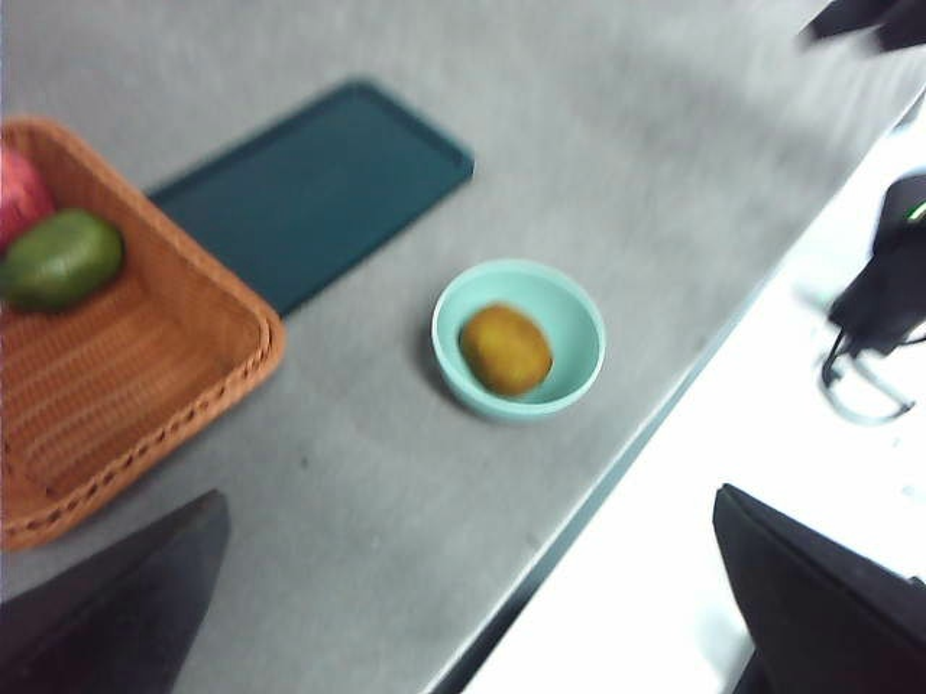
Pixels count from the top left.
Copying the photo's arrangement of the green fruit at (68, 253) and the brownish-orange fruit onto a shelf, which side would the green fruit at (68, 253) occupy, right or left?
[a] left
[b] right
Answer: [a] left
Would the green fruit at (68, 253) have to move rightward in the image to sit directly above or below the brownish-orange fruit?
[a] no
[b] yes
Answer: [b] yes
Would turning the camera right reduce the error in centring the brown wicker basket at (110, 382)?
[a] no
[b] yes
Answer: [a] no
Does dragging the brown wicker basket at (110, 382) rightward take it away from the middle of the image?
[a] no
[b] yes
Answer: [a] no
